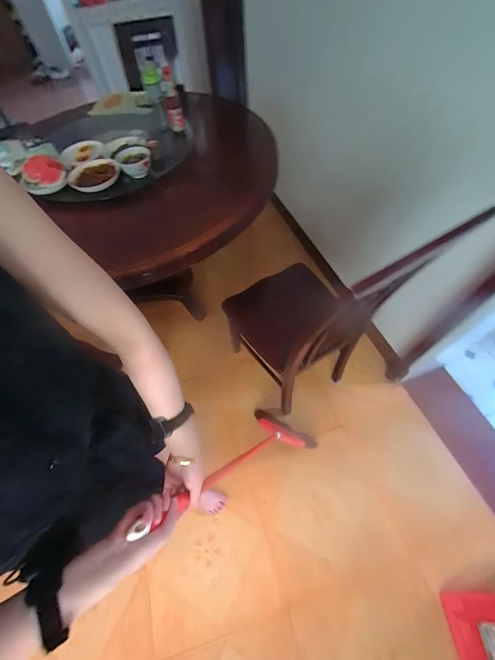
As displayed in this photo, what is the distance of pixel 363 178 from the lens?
1.070 m

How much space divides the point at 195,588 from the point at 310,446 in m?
0.696

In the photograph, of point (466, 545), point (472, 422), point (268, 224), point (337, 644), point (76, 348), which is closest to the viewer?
point (76, 348)

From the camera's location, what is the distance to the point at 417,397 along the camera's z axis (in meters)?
1.485

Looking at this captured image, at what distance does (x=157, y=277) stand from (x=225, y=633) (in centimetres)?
128.2

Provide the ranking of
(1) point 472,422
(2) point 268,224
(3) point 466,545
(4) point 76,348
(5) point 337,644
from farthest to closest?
1. (2) point 268,224
2. (1) point 472,422
3. (3) point 466,545
4. (5) point 337,644
5. (4) point 76,348

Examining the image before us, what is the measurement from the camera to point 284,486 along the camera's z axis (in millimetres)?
1109

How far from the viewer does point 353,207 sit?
1.334 m

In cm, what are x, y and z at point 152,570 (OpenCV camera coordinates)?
(-36.8, 92.8, 96.5)

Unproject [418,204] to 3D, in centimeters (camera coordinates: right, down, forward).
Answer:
(70.2, -51.3, 116.3)

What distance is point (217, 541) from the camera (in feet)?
3.356

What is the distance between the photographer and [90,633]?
2.759 ft

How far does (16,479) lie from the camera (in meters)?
0.209

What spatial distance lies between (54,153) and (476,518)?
2.159 metres

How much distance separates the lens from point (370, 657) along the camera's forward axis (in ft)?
2.812

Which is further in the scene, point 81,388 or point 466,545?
point 466,545

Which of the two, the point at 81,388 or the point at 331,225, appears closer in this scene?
the point at 81,388

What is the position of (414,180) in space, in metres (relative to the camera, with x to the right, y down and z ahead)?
(0.619, -0.557, 1.057)

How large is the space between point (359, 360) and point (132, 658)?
4.898 feet

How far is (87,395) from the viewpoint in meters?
0.279

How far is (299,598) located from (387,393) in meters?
0.917

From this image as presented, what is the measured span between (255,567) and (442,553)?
28.09 inches

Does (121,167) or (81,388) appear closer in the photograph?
(81,388)
